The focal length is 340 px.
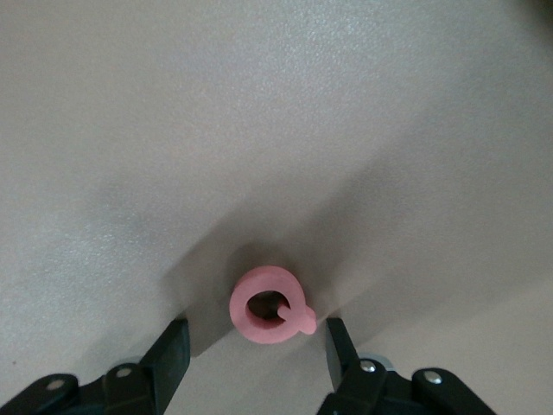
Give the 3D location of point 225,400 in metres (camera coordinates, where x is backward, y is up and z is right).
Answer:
(-0.159, -0.092, -0.026)

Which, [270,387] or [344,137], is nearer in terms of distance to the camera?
[344,137]

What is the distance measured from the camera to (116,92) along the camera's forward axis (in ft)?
0.425

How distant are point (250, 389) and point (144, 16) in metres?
0.165

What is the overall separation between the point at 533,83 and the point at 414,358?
12.6 cm

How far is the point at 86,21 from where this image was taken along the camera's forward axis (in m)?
0.125

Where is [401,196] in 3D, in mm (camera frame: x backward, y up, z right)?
(-138, 5, 51)

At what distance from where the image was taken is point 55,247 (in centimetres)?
14.3

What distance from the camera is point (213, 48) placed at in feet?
0.415

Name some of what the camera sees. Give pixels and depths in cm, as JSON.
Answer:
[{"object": "red letter", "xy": [267, 303], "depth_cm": 14.8}]

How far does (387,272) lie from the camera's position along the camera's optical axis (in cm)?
14.5

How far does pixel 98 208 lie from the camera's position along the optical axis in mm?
139

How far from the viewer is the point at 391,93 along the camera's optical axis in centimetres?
12.9

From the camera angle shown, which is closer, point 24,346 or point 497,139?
point 497,139

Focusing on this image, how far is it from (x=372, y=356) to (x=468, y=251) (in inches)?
2.52

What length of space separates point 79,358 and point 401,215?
15.9cm

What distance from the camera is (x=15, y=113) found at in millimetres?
131
